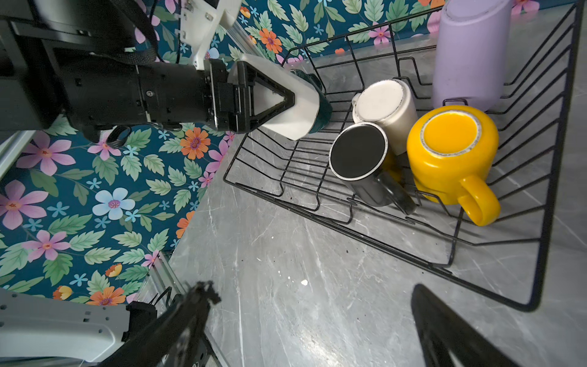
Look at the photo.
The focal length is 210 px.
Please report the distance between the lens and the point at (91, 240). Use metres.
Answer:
0.566 m.
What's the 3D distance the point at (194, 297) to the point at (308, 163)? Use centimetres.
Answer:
The distance is about 38.4 cm.
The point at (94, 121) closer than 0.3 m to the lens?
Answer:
Yes
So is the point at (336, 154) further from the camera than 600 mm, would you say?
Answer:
No
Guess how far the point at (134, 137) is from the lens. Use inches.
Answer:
23.4 in or so.
